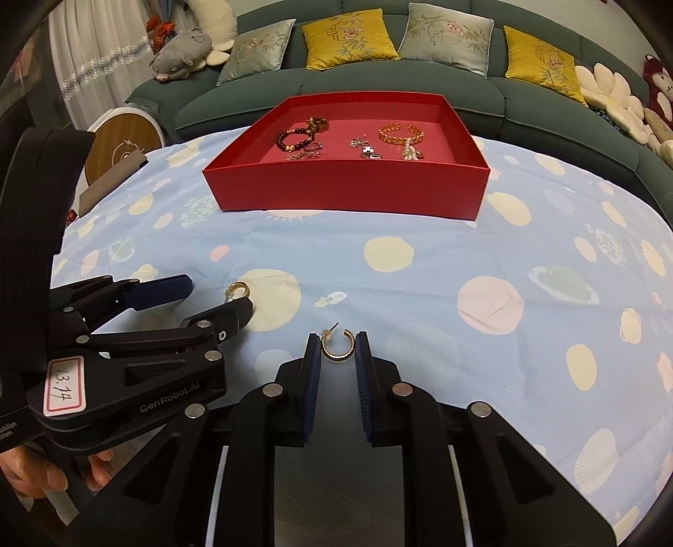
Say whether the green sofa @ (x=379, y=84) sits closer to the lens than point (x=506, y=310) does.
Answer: Nope.
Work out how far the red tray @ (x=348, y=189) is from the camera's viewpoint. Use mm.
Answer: I'd estimate 193 millimetres.
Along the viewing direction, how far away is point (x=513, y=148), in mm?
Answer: It's roughly 269 millimetres from the lens.
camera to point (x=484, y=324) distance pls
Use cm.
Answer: Approximately 13.6 centimetres.
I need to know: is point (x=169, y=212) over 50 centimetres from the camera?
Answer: Nope.
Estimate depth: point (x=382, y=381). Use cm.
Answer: Roughly 8.8 centimetres.
